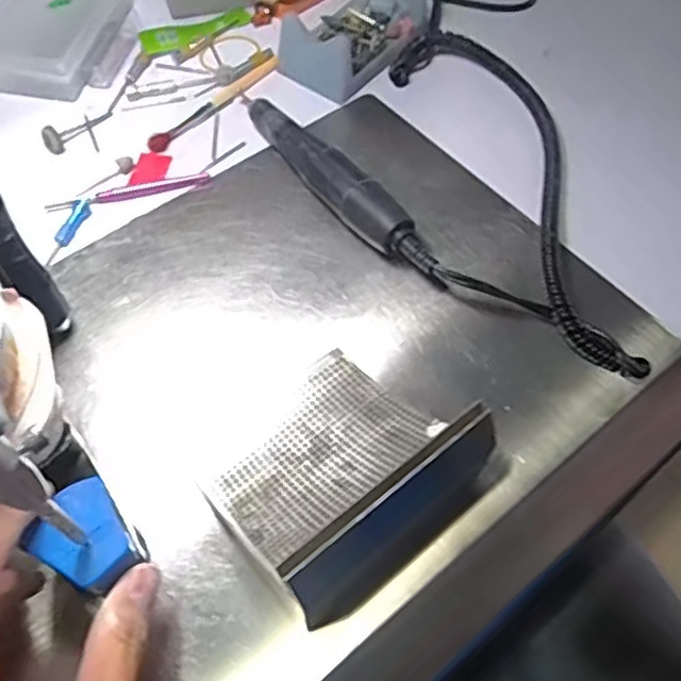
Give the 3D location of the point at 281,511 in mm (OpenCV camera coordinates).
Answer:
(-25, 74, 292)

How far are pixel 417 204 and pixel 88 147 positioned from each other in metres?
0.218

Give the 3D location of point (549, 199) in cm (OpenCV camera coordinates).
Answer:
(12.7, -8.5, 41.0)

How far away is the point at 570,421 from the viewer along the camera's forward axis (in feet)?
1.121

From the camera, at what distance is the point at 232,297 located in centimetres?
37.6

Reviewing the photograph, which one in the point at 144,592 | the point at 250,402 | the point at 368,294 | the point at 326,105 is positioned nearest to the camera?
the point at 144,592

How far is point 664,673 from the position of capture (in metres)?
0.485

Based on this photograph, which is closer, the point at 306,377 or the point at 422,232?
the point at 306,377

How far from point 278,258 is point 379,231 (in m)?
0.061

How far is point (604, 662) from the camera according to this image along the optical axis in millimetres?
495

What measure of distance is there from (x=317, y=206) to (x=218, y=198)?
61 mm

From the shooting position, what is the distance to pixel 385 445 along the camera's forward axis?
30.5cm

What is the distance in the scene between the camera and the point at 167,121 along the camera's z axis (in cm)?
45.5

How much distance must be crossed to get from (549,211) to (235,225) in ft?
0.617

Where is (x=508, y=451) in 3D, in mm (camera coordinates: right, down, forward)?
(82, 55, 332)

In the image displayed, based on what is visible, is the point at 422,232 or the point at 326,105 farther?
the point at 326,105

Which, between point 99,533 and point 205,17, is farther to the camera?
point 205,17

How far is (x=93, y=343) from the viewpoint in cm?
36.2

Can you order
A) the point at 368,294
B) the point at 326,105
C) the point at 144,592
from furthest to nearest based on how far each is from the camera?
1. the point at 326,105
2. the point at 368,294
3. the point at 144,592

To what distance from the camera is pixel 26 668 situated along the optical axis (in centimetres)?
28.3

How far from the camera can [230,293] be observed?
378 millimetres

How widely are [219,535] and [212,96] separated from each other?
0.303 meters

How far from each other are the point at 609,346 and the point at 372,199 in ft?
0.493
